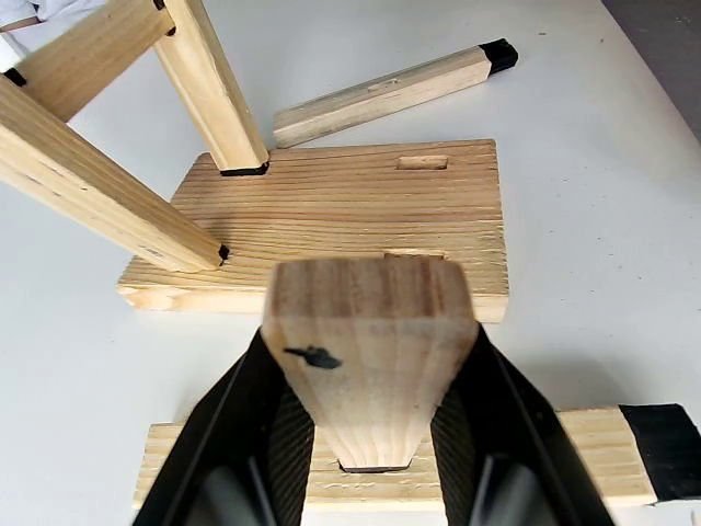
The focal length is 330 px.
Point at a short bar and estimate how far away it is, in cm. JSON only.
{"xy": [370, 350], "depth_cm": 5.8}
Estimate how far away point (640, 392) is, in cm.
15.3
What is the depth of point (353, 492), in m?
0.120
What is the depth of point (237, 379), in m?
0.063
